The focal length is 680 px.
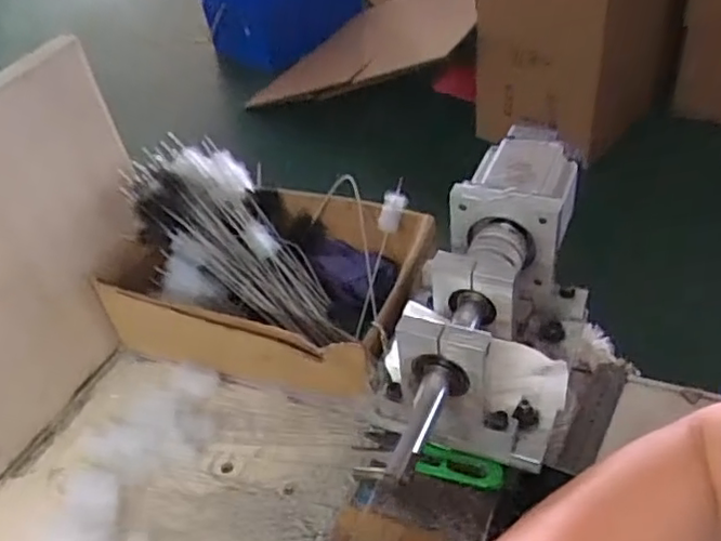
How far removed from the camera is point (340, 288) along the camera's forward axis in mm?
672

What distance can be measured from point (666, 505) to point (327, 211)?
453 millimetres

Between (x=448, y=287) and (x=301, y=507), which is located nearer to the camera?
(x=448, y=287)

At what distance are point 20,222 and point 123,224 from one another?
111 mm

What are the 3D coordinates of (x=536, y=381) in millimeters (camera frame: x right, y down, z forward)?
(131, 83, 500)

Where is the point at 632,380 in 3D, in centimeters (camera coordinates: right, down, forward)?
(24.4, 9.8, 59.6)

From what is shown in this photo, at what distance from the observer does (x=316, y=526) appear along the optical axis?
530 millimetres

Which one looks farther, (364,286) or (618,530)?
(364,286)

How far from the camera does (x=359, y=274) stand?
0.676m

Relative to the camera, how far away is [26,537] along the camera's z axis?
1.779ft

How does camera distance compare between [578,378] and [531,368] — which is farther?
[578,378]

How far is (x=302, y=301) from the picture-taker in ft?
2.143

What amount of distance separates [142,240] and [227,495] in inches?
10.23

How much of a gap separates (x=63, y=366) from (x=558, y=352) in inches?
17.91

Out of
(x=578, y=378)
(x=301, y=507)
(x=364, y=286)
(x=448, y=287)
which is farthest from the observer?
(x=364, y=286)

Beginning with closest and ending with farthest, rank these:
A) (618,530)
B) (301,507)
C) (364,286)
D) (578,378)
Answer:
(618,530) → (301,507) → (578,378) → (364,286)

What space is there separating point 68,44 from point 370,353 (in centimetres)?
36.5

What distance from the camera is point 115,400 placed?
631 mm

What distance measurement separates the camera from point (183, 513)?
0.546 m

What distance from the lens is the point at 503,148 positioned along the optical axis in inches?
22.43

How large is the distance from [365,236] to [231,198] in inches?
5.53

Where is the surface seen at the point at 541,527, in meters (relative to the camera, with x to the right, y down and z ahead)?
(0.092, 0.130, 0.335)

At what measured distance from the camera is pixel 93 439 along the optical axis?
0.597 metres
